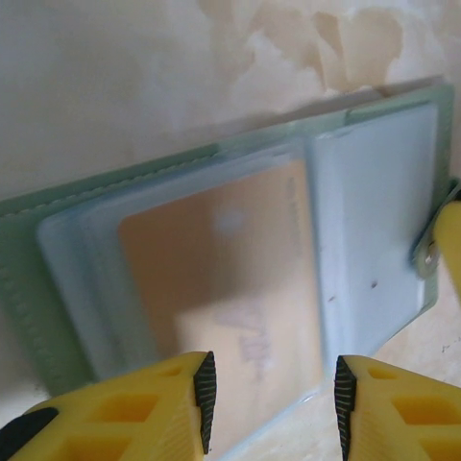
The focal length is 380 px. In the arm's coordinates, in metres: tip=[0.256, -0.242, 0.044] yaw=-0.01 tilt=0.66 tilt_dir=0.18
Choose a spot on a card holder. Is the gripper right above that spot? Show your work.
Card holder: pixel (11, 279)
Spot straight below the gripper: (221, 322)
Offset right in the image: about -0.048 m
Offset up in the image: about 0.028 m
Image right, in the arm's axes = (cos(yaw), sin(yaw)) = (cos(-0.01), sin(-0.01)) = (1.000, -0.010)
Image up, in the arm's axes = (-sin(yaw), cos(yaw)) = (0.010, 1.000)
Move = offset right * image right + offset up * image up = -0.048 * (1.000, -0.010) + 0.028 * (0.010, 1.000) = (-0.048, 0.028) m
Target = tip + move = (0.256, -0.242) + (-0.048, 0.028) = (0.208, -0.214) m
Distance to move = sqrt((-0.048)^2 + 0.028^2) = 0.056 m
Lined up (within 0.02 m)? 0.056 >= 0.02, so no
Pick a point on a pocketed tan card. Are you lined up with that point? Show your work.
Pocketed tan card: pixel (222, 279)
Spot straight below the gripper: (221, 322)
Offset right in the image: about 0.002 m
Offset up in the image: about 0.015 m
Image right, in the arm's axes = (cos(yaw), sin(yaw)) = (cos(-0.01), sin(-0.01)) = (1.000, -0.010)
Image up, in the arm's axes = (-sin(yaw), cos(yaw)) = (0.010, 1.000)
Move = offset right * image right + offset up * image up = 0.002 * (1.000, -0.010) + 0.015 * (0.010, 1.000) = (0.002, 0.015) m
Target = tip + move = (0.256, -0.242) + (0.002, 0.015) = (0.258, -0.227) m
Distance to move = sqrt(0.002^2 + 0.015^2) = 0.015 m
Lined up (within 0.02 m)? 0.015 < 0.02, so yes
